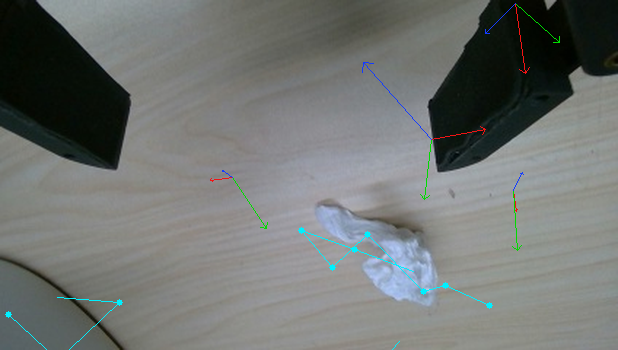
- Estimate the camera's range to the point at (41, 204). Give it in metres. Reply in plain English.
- The camera depth at the point at (41, 204) is 0.177 meters.
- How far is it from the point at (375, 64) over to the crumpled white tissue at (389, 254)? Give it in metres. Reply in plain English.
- The distance of the point at (375, 64) from the crumpled white tissue at (389, 254) is about 0.084 meters.
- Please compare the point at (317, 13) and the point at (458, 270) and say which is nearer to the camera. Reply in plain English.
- Of the point at (317, 13) and the point at (458, 270), the shallower in depth is the point at (317, 13).
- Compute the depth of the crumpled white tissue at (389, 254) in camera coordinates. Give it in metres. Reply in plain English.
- The crumpled white tissue at (389, 254) appears at a camera distance of 0.145 meters.
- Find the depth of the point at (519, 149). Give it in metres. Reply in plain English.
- From the viewpoint of this photo, the point at (519, 149) is 0.145 meters away.
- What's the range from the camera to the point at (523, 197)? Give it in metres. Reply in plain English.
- The point at (523, 197) lies at roughly 0.156 meters from the camera.
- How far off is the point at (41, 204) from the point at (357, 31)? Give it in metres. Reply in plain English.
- The straight-line distance between the point at (357, 31) and the point at (41, 204) is 0.193 meters.
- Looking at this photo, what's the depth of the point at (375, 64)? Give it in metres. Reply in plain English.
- The point at (375, 64) sits 0.132 meters from the camera.
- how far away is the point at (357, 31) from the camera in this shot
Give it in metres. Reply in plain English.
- Looking through the camera, the point at (357, 31) is about 0.127 meters away.
